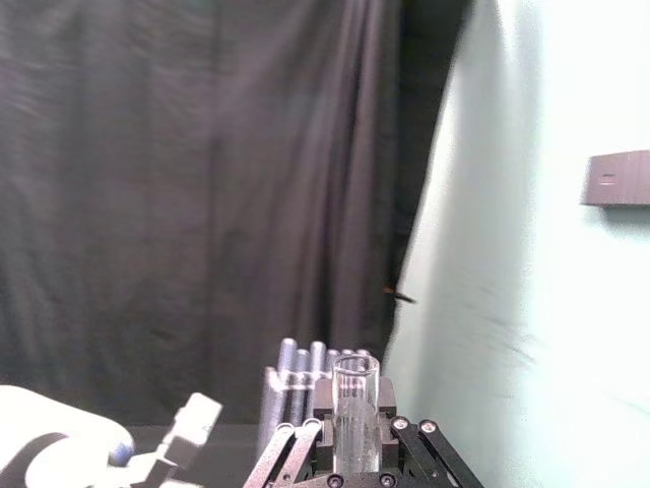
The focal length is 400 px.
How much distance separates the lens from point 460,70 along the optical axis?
1225mm

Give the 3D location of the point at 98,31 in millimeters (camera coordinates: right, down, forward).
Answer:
(-686, -651, 1176)

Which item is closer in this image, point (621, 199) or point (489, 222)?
point (621, 199)

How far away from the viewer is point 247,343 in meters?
1.239

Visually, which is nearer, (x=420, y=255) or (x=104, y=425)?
(x=104, y=425)

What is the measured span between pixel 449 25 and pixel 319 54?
392 millimetres

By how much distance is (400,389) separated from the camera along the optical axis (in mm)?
1471

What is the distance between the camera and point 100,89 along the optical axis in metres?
1.187

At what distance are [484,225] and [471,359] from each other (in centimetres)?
35.7

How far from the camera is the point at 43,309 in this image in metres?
1.233

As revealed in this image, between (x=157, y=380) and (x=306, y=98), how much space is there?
98.4cm

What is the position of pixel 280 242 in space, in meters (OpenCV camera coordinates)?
(-0.143, -0.023, 1.192)

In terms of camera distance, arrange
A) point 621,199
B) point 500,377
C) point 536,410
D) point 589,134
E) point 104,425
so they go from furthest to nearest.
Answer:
point 500,377, point 536,410, point 589,134, point 621,199, point 104,425

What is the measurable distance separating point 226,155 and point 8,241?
2.389ft

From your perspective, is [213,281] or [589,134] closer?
[589,134]

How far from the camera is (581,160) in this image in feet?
2.482

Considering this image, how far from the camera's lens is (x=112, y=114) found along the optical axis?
1191mm

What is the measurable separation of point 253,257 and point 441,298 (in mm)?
592

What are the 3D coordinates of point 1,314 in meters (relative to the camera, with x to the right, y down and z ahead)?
(-1.017, 0.200, 1.230)

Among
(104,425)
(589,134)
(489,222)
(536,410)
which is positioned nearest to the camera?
(104,425)

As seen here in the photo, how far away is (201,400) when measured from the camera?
12.70 inches

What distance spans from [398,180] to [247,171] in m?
0.453

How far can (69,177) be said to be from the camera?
1205 millimetres
